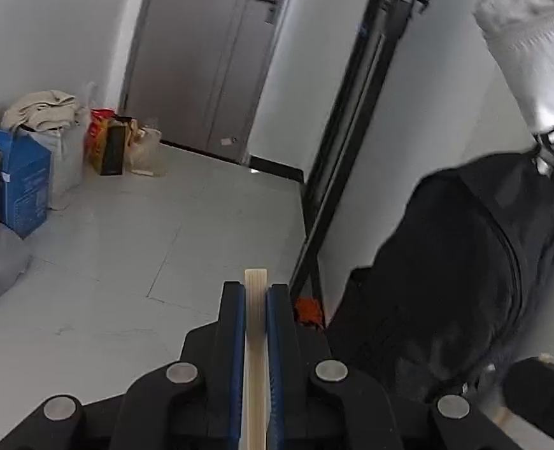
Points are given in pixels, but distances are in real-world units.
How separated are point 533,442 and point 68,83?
2032 mm

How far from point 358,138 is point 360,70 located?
3.740 ft

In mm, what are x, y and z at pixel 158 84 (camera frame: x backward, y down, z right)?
(-2214, -852, -717)

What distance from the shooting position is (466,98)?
2.213 feet

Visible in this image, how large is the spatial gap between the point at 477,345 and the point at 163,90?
2.292 m

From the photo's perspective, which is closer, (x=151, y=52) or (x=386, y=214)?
(x=386, y=214)

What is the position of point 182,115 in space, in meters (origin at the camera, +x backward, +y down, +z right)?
(-2.306, -0.673, -0.580)

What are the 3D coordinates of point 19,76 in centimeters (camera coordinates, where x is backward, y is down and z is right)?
(-117.0, -54.9, -96.7)

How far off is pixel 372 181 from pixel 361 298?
0.638 meters

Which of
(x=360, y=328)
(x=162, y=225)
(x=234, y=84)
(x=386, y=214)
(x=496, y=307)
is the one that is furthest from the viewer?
(x=234, y=84)

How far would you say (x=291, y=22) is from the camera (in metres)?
2.036

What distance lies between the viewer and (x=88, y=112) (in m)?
1.360

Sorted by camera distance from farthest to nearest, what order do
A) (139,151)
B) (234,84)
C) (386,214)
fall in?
(234,84) → (139,151) → (386,214)

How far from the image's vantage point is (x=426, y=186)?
0.471 m

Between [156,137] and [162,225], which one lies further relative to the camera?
[156,137]

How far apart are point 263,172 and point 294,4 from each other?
3.386 feet

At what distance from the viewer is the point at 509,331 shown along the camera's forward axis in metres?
0.335

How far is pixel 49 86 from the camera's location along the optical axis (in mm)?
1435

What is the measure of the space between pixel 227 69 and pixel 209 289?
57.51 inches

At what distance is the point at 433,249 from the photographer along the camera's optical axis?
0.416m

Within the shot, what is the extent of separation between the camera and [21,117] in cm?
104.8

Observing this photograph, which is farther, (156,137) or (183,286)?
(156,137)

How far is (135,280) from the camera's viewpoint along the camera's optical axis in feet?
3.771
